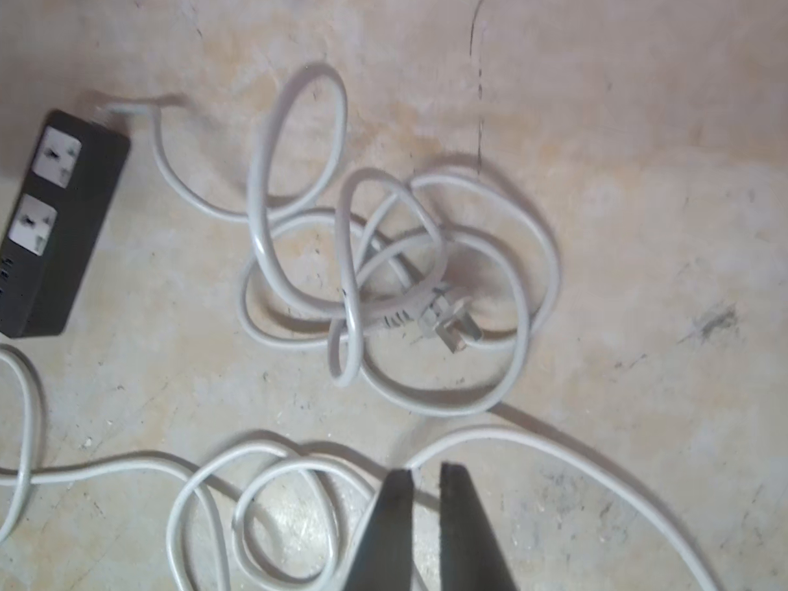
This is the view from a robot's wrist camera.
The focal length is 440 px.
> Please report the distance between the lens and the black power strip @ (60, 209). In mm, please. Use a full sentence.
The depth of the black power strip @ (60, 209) is 319 mm.
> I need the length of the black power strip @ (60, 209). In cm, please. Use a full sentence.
A ruler laid along the black power strip @ (60, 209) would read about 15.8 cm.
